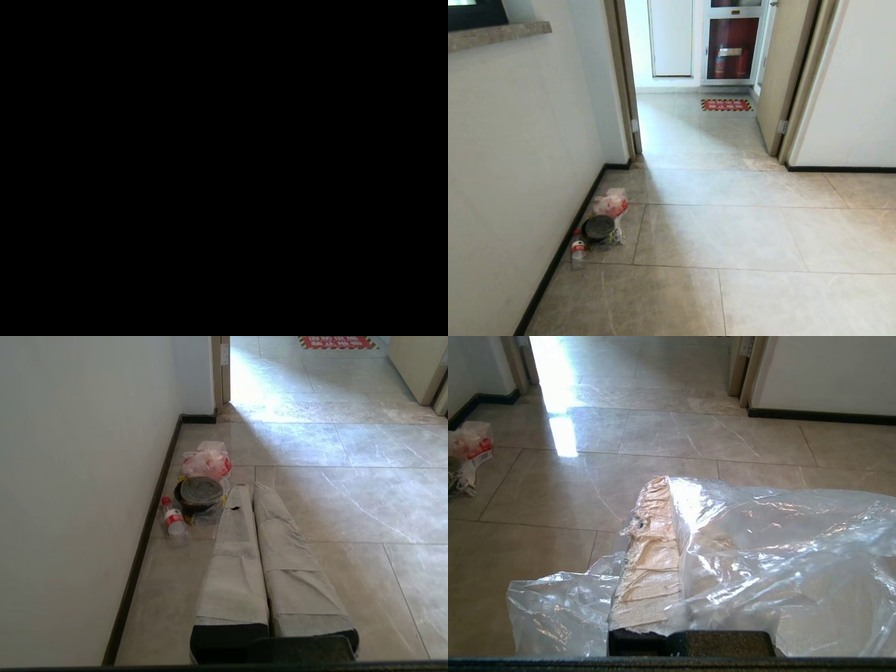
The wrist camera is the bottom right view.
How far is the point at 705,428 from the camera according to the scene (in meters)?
1.429

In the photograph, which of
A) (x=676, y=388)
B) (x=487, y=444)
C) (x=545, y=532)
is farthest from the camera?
(x=676, y=388)

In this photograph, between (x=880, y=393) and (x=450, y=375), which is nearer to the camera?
(x=450, y=375)

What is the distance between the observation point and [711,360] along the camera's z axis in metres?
2.038

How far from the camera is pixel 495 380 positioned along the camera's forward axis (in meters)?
1.410

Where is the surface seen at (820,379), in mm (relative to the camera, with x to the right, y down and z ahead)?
(658, -557, 1395)

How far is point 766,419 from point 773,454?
27.6cm

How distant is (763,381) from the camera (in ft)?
4.626

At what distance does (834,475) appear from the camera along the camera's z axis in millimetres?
1245

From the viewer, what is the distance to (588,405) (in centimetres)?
152.1

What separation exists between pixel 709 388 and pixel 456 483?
53.01 inches

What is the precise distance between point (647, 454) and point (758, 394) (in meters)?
0.623

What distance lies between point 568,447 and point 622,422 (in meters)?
0.303

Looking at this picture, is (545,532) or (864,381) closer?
(545,532)

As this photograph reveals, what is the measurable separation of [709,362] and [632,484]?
130.4cm

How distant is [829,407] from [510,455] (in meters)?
1.474

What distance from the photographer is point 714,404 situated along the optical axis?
1.595 meters

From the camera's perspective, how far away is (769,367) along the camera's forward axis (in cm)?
136.2

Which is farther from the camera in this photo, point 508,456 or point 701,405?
point 701,405

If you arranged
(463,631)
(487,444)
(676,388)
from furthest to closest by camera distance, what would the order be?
(676,388)
(487,444)
(463,631)

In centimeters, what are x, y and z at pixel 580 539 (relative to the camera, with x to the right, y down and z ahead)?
(-28.8, 11.3, 93.5)

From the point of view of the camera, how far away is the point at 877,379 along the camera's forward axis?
4.583 ft

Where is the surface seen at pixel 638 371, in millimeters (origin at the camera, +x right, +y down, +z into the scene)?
(-209, -820, 1852)
